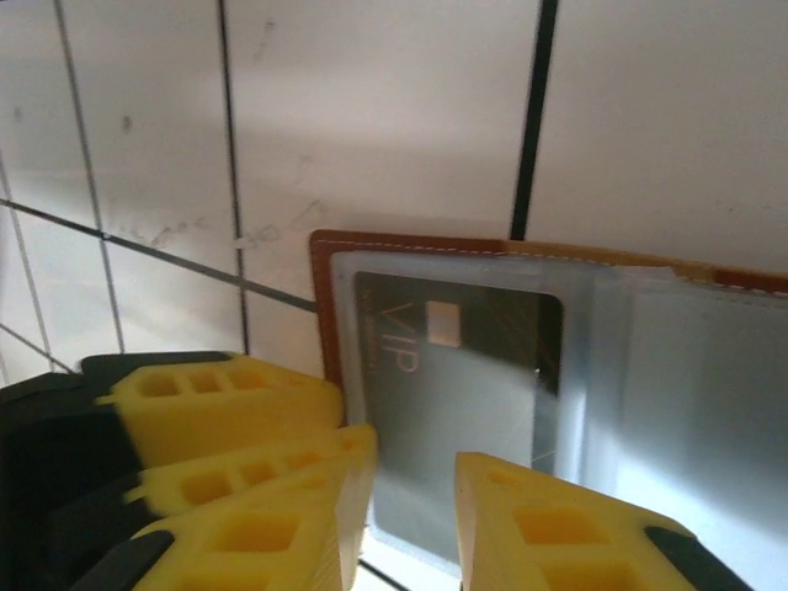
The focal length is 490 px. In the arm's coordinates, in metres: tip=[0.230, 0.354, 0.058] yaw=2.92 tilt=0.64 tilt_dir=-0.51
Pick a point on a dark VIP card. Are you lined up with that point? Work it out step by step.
Dark VIP card: pixel (461, 360)
Where the gripper would land if it went straight down: (477, 413)
Offset right in the picture ≈ -0.005 m
Offset up in the picture ≈ 0.012 m
Picture right, in the arm's axes = (cos(yaw), sin(yaw)) = (cos(2.92), sin(2.92)) = (-0.976, 0.220)
Picture up, in the arm's axes = (-sin(yaw), cos(yaw)) = (-0.220, -0.976)
Move = offset right · picture right + offset up · picture up = -0.005 · (-0.976, 0.220) + 0.012 · (-0.220, -0.976) = (0.002, -0.013) m
New position = tip + move = (0.230, 0.354) + (0.002, -0.013) = (0.232, 0.341) m
Distance to move = √(0.002² + (-0.013)²) = 0.013 m
Lined up (within 0.02 m)? 0.013 < 0.02, so yes
